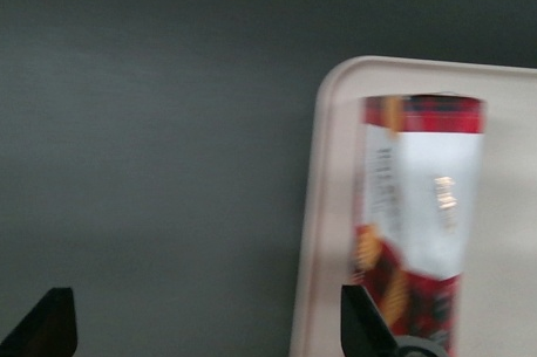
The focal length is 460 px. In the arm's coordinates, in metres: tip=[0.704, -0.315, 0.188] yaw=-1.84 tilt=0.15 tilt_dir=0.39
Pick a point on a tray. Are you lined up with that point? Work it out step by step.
Tray: at (532, 303)
Spot straight below the gripper: (242, 203)
Offset right in the picture ≈ 0.210 m
Offset up in the picture ≈ -0.072 m
Picture right, in the arm's axes = (cos(yaw), sin(yaw)) = (cos(-1.84), sin(-1.84)) = (-0.266, -0.964)
Picture up, in the arm's axes = (-sin(yaw), cos(yaw)) = (0.964, -0.266)
Move = offset right × picture right + offset up × picture up = 0.210 × (-0.266, -0.964) + (-0.072) × (0.964, -0.266) = (-0.125, -0.183) m
Goal = tip + move = (0.704, -0.315) + (-0.125, -0.183) = (0.579, -0.498) m
Distance to move = √((-0.125)² + (-0.183)²) = 0.222 m
Lined up (within 0.02 m)? 0.222 ≥ 0.02, so no
